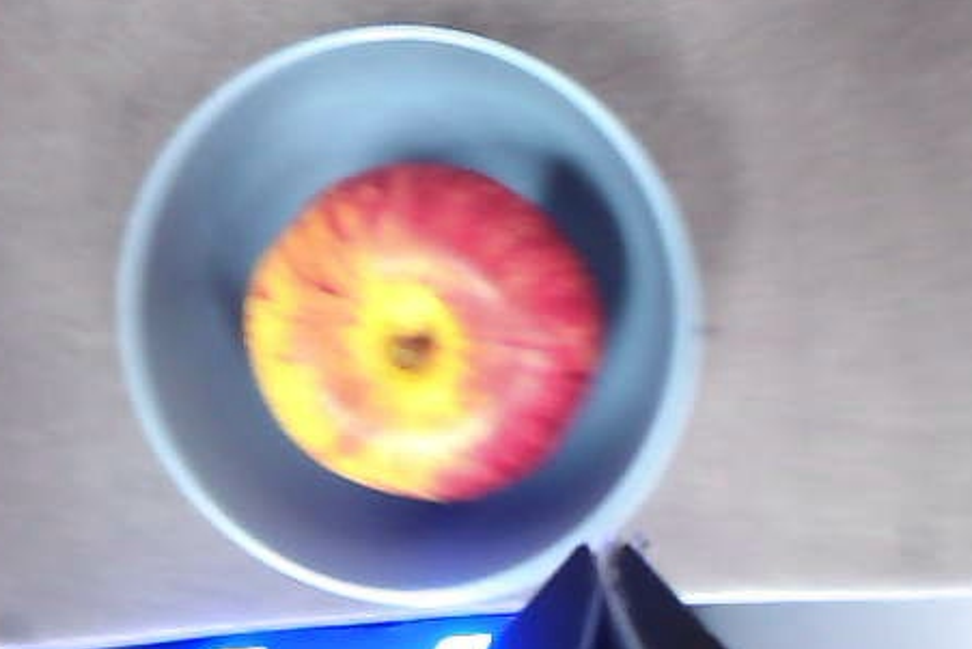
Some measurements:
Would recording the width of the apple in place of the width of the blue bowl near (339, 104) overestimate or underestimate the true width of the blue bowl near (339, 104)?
underestimate

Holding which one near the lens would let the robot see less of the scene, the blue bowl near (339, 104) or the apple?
the blue bowl

